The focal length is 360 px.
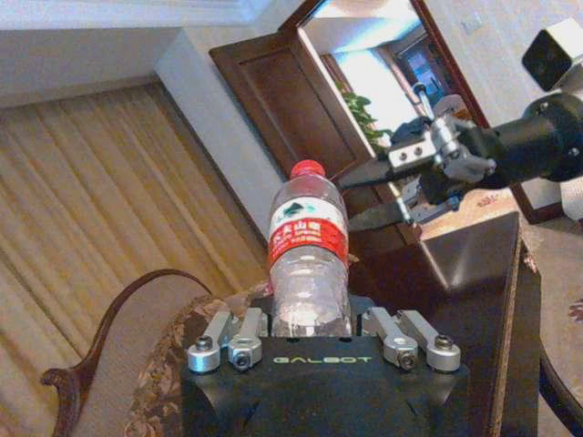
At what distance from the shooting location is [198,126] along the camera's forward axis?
2.55 m

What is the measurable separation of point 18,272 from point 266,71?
1.89 metres

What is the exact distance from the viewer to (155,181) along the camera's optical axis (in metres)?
2.68

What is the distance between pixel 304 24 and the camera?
272.6 centimetres

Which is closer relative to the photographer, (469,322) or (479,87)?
(469,322)

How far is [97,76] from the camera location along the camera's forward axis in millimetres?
2260

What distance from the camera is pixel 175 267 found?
100.31 inches

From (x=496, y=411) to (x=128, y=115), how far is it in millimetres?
2941

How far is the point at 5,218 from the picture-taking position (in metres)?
1.96

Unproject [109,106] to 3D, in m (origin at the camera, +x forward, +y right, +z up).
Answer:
(2.640, -1.362, 0.865)

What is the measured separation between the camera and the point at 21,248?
196.2 centimetres

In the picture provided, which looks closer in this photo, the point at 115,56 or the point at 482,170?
the point at 482,170

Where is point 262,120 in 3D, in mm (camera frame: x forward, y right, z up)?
(2268, -193, 651)

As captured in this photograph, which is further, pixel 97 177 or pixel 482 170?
pixel 97 177

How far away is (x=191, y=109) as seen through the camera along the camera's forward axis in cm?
250.9

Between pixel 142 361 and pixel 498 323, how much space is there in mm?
1483

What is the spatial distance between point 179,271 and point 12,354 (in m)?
0.88
